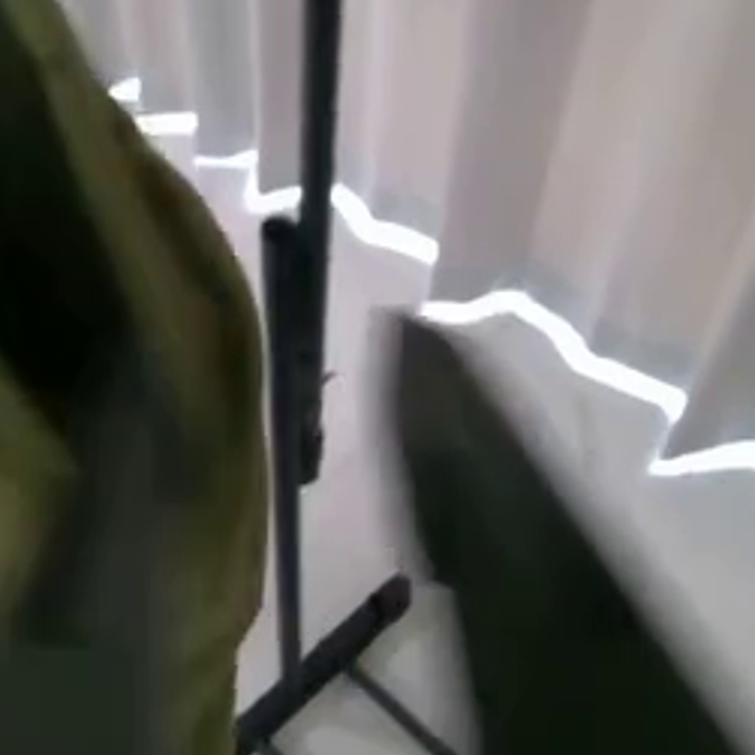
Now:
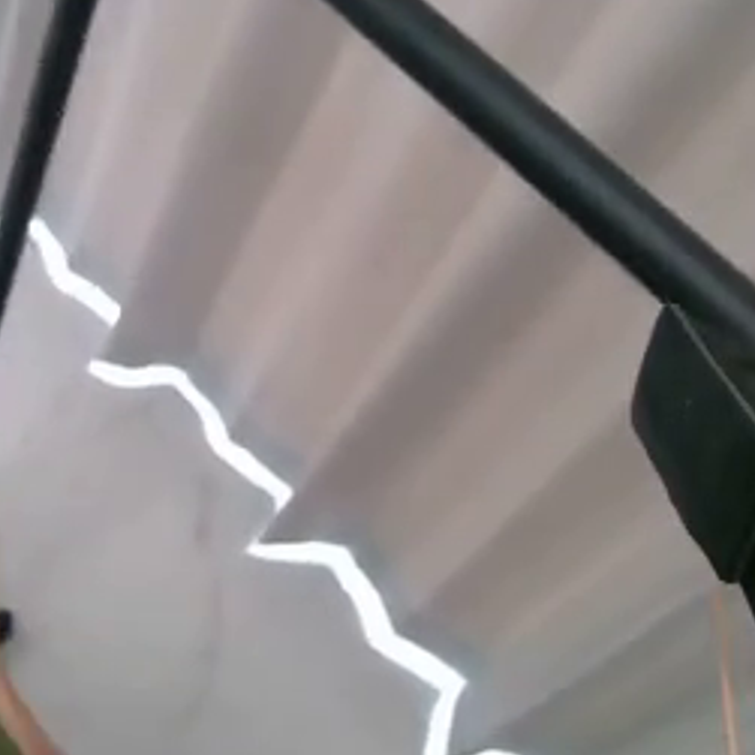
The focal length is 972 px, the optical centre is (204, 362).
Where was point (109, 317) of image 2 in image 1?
[427, 255]
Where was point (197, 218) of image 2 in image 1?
[498, 116]
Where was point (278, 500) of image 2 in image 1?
[669, 409]
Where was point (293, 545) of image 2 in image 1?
[703, 454]
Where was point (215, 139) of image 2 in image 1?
[498, 21]
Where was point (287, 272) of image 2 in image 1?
[619, 143]
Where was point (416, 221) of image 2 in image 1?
out of view
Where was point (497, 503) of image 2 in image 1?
out of view
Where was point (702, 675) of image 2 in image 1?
out of view
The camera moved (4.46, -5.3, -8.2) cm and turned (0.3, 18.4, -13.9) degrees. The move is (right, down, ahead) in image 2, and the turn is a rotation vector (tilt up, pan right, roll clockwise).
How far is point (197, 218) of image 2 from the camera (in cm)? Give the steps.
Match in image 1: (498, 116)
Lens distortion: small
Corrected for the turn = (498, 116) rotated by (-0.3, -18.4, 13.9) degrees = (227, 171)
Disparity in y = 171 - 218 = -47 px
Pixels from centre = 171 - 362 = -191 px
Depth = (focal length * move down - pixels from centre * move ahead) / disparity = (972 * (-5.3) - (-191) * (-8.2)) / (-47) = (-5151.6 - 1566.2) / (-47) = -6717.8 / (-47) = 142.9 cm
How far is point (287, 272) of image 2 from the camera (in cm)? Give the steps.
Match in image 1: (619, 143)
Lens distortion: small
Corrected for the turn = (619, 143) rotated by (-0.3, -18.4, 13.9) degrees = (322, 228)
Disparity in y = 228 - 272 = -44 px
Pixels from centre = 228 - 362 = -134 px
Depth = (focal length * move down - pixels from centre * move ahead) / disparity = (972 * (-5.3) - (-134) * (-8.2)) / (-44) = (-5151.6 - 1098.8) / (-44) = -6250.4 / (-44) = 142.1 cm
